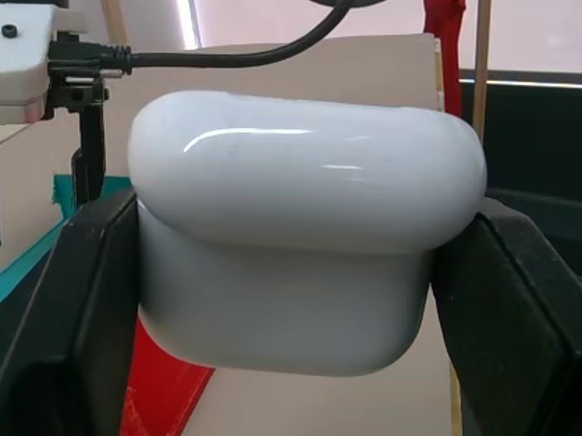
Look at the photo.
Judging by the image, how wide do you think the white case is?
45 mm
